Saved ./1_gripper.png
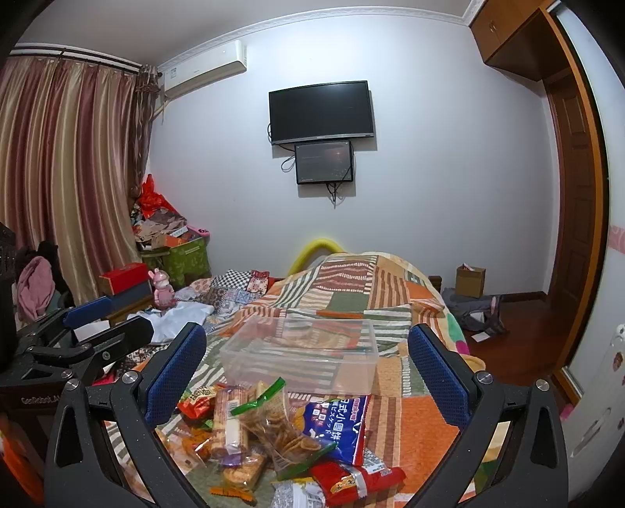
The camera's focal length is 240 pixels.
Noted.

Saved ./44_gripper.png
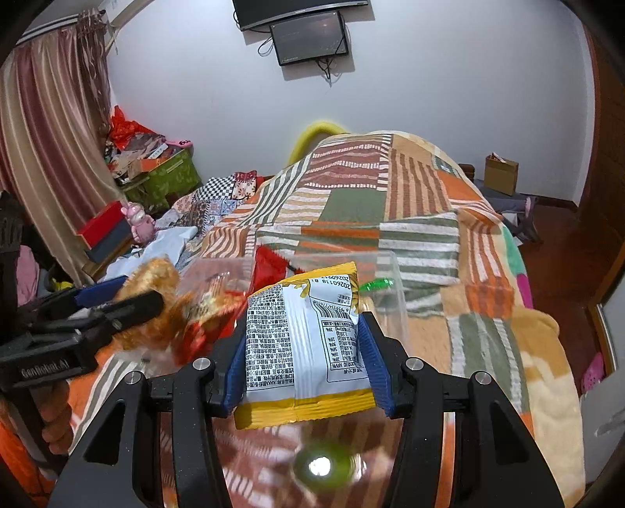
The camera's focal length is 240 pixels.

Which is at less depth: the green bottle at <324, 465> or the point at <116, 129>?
the green bottle at <324, 465>
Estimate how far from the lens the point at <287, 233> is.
0.38 m
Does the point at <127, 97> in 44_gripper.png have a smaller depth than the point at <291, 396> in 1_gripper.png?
no
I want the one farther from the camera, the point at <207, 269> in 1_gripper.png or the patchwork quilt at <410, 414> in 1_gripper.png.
the point at <207, 269> in 1_gripper.png
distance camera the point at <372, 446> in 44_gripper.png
0.15 m
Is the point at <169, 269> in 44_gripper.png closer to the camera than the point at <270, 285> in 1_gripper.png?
yes
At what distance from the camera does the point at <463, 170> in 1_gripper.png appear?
1.40 m
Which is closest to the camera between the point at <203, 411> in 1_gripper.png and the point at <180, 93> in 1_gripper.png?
the point at <203, 411> in 1_gripper.png
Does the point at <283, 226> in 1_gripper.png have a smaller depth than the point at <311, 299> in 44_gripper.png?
no
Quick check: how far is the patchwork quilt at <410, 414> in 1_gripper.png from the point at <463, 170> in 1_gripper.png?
1.74 m
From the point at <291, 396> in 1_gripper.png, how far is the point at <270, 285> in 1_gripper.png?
0.91 m
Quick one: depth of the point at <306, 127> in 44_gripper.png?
1.35 m
